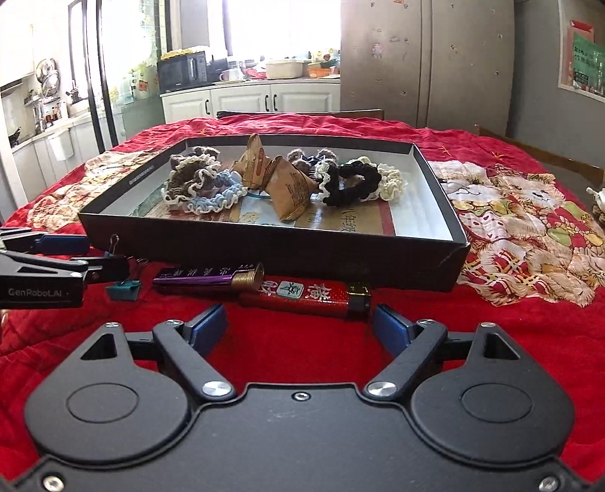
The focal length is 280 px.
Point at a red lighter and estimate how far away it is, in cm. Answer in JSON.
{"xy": [305, 296], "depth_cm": 16.4}
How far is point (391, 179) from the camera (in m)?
0.271
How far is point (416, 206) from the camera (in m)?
0.247
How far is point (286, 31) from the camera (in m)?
1.759
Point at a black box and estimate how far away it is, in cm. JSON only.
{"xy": [425, 257], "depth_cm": 15.7}
